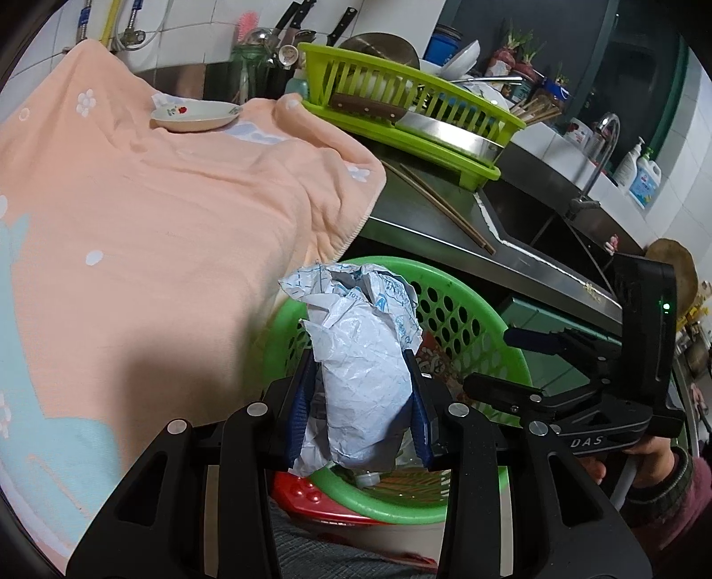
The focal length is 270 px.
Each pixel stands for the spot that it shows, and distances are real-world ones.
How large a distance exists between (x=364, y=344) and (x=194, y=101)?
2.033 ft

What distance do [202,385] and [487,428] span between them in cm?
14.5

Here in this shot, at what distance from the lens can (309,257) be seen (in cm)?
29.4

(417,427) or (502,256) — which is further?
(502,256)

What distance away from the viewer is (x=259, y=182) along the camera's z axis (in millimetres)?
251

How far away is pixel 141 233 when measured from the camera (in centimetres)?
18.1

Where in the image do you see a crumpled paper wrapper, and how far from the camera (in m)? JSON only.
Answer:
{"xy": [360, 356], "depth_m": 0.089}

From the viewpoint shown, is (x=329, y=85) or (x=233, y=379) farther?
(x=329, y=85)

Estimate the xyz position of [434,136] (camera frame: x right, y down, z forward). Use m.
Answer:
(0.128, -0.255, 0.402)

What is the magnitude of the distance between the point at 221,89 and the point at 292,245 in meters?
0.51

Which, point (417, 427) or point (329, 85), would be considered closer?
point (417, 427)

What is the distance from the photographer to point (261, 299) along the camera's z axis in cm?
20.0

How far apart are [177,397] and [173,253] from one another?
0.12 metres

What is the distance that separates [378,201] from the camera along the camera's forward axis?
33.4cm

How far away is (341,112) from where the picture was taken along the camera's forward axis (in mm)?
393

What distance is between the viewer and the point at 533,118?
17.89 inches

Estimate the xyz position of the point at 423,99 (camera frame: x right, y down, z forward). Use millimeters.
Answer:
(107, -310, 365)

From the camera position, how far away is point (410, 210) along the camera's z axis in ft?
1.12
